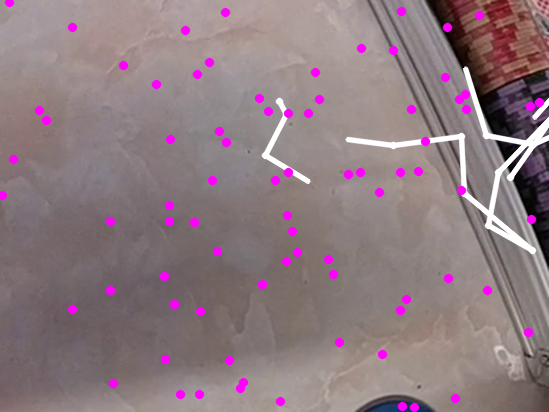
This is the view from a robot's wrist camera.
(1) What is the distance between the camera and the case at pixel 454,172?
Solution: About 20.8 cm.
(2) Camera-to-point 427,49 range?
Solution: Roughly 19.1 cm from the viewpoint.
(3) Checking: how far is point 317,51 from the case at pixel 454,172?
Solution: About 7.3 cm, straight-line.
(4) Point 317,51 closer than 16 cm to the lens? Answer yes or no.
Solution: No.
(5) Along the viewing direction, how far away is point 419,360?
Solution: It's 19.6 cm away.
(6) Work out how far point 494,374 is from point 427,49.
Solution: They're about 13.3 cm apart.
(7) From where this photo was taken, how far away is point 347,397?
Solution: I'd say 18.8 cm.
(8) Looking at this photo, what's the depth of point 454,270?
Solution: 20.5 cm or so.
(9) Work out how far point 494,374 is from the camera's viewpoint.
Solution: The camera is 20.1 cm from point 494,374.
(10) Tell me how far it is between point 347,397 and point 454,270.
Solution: Just about 6.6 cm.
